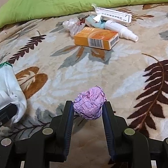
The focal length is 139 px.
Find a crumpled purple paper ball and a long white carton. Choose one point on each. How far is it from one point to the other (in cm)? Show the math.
Crumpled purple paper ball: at (89, 103), depth ≈ 12.0 cm
Long white carton: at (116, 15), depth ≈ 36.0 cm
Gap in the image plane ≈ 19.9 cm
Depth gap = 36.0 − 12.0 = 24.0 cm
Straight-line distance = √(gap in the image plane² + depth gap²) = √(19.9² + 24.0²) = 31.2 cm
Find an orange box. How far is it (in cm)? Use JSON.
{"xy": [96, 39], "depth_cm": 30.4}
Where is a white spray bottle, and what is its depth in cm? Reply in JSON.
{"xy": [120, 30], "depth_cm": 31.3}
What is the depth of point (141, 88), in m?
0.20
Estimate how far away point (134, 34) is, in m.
0.30
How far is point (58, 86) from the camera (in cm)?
24.9
